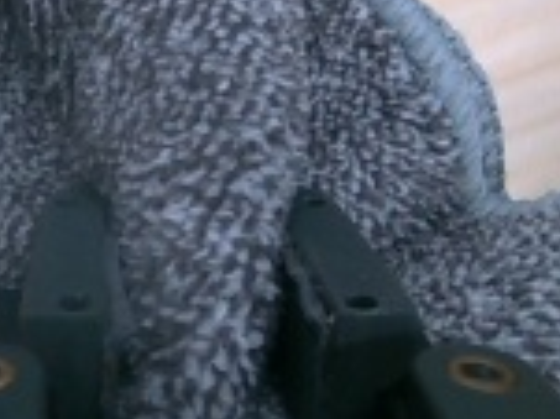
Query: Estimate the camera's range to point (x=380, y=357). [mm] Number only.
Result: 74
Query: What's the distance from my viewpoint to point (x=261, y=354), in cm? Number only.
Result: 8.1
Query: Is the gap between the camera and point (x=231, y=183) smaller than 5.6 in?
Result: yep
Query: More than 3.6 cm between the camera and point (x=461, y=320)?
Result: yep
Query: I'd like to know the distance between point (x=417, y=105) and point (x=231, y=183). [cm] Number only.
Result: 2.8
